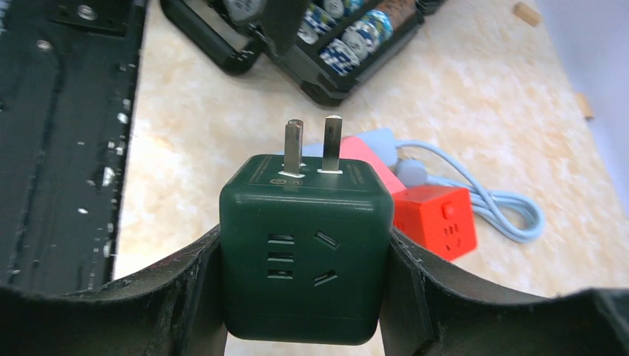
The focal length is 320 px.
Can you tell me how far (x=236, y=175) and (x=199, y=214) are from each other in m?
0.213

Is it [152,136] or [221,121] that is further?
[221,121]

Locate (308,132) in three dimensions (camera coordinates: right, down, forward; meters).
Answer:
(-0.007, -0.055, 0.371)

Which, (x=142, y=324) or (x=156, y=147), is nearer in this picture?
(x=142, y=324)

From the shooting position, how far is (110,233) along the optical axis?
27.3 centimetres

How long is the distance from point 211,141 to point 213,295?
0.820 feet

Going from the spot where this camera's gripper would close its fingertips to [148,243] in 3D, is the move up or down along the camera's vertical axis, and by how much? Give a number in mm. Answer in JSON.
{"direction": "down", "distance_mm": 35}

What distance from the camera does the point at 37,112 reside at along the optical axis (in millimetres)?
284

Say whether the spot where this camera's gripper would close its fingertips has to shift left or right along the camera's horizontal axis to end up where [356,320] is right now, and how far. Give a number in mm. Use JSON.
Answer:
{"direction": "right", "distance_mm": 18}

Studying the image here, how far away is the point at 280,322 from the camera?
4.31 inches

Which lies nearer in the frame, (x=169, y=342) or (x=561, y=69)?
(x=169, y=342)

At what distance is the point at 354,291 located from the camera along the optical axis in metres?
0.105

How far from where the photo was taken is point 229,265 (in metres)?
0.104

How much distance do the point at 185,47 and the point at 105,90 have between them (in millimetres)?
99

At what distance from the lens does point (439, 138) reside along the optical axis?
17.11 inches

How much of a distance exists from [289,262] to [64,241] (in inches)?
9.96

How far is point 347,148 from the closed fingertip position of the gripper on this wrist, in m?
0.166

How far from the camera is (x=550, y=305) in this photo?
0.041 meters

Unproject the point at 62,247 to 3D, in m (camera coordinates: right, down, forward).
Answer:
(-0.205, 0.055, 0.257)

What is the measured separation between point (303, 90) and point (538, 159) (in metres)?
0.378

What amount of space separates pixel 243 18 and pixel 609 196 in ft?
2.070

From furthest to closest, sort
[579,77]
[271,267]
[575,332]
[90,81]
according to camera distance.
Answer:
[579,77] > [90,81] > [271,267] > [575,332]

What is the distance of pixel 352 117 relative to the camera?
40.1 centimetres

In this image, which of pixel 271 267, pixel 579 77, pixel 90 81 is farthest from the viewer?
pixel 579 77

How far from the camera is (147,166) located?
30.3 centimetres

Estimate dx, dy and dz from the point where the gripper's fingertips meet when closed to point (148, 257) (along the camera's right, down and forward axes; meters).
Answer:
(-0.140, 0.047, 0.127)

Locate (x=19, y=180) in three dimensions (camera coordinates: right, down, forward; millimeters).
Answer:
(-244, 0, 262)
